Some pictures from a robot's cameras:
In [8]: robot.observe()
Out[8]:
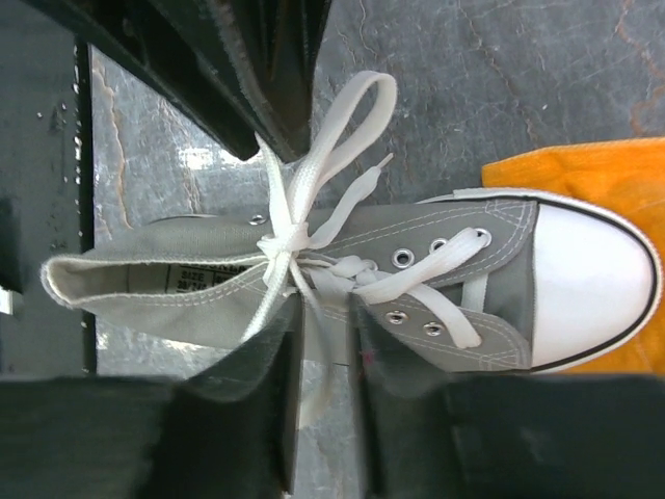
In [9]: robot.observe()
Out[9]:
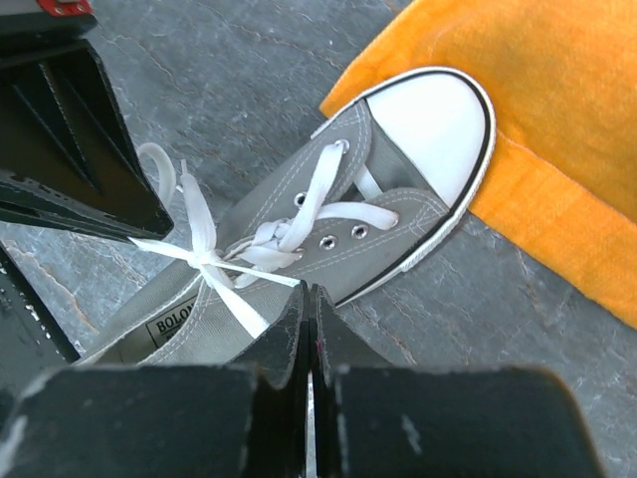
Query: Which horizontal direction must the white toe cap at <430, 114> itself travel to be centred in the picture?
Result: left
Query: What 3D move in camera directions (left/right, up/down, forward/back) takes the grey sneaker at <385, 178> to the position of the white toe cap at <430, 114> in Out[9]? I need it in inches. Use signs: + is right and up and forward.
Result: (+0.8, +1.2, -0.1)
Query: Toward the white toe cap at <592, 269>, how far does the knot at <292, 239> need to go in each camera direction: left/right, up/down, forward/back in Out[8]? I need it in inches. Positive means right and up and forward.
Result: (+4.7, -0.5, +1.1)
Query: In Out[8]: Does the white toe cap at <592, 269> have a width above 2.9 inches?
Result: No.
